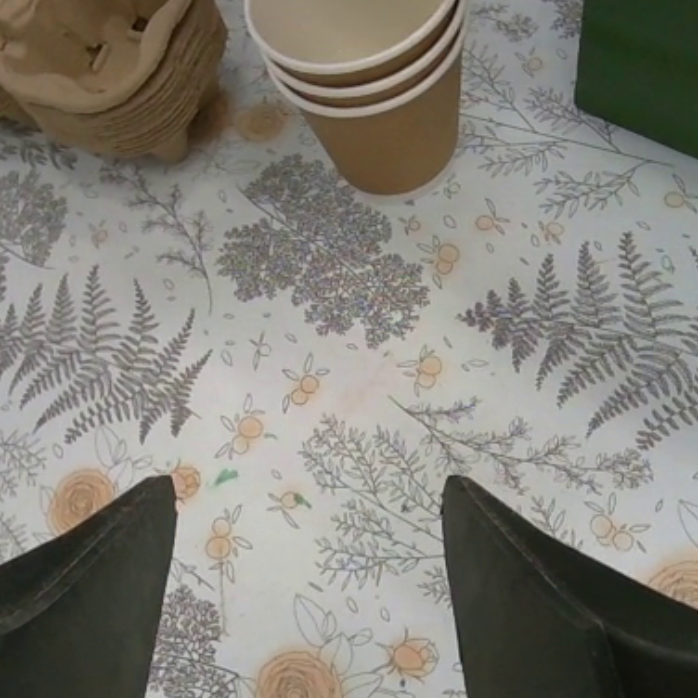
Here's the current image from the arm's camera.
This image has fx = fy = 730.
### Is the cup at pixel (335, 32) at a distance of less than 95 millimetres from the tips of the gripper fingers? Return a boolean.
false

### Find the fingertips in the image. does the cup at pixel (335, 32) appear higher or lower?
higher

